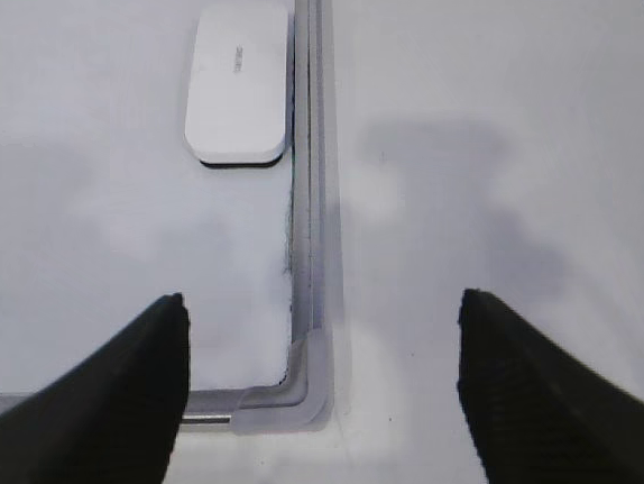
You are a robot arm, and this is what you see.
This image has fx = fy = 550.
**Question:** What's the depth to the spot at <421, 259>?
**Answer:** 33.8 cm

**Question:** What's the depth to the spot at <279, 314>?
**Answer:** 31.1 cm

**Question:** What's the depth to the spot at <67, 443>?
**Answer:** 7.0 cm

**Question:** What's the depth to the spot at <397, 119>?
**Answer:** 38.9 cm

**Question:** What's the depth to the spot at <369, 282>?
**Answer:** 33.1 cm

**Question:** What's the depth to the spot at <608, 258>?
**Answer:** 33.9 cm

